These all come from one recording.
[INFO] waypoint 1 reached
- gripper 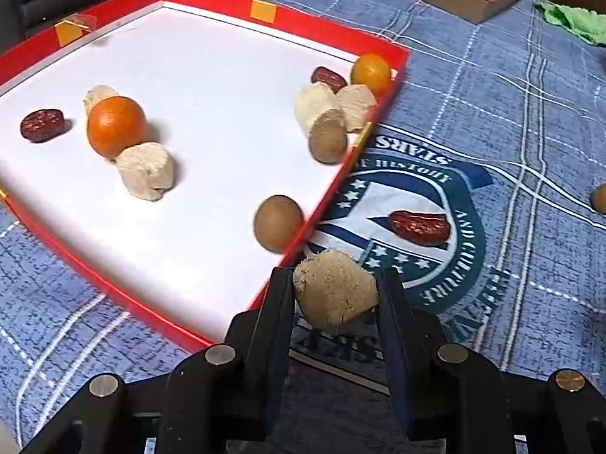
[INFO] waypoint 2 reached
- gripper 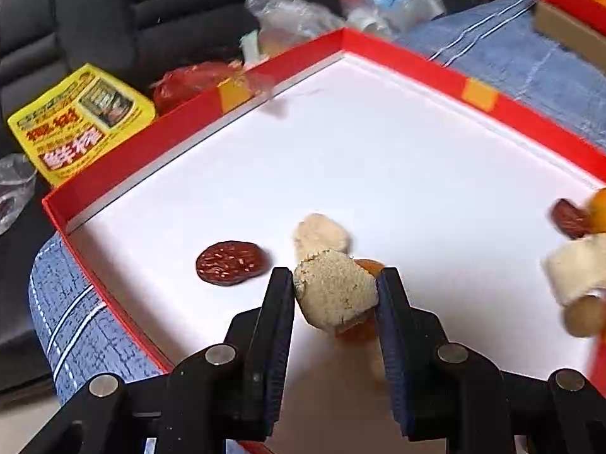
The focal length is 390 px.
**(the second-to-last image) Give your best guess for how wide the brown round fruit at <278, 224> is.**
about 0.020 metres

